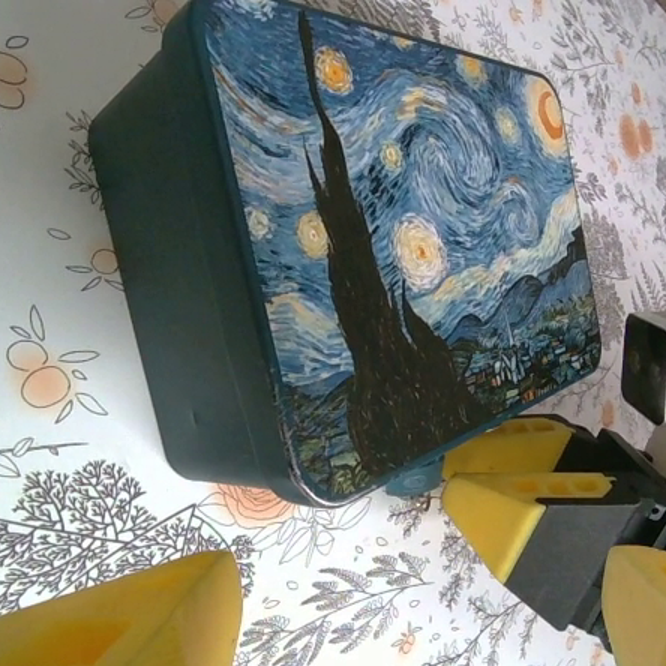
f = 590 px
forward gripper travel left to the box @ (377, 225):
9.5 cm
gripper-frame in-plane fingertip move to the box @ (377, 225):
left by 1.2 cm, then up by 3.4 cm
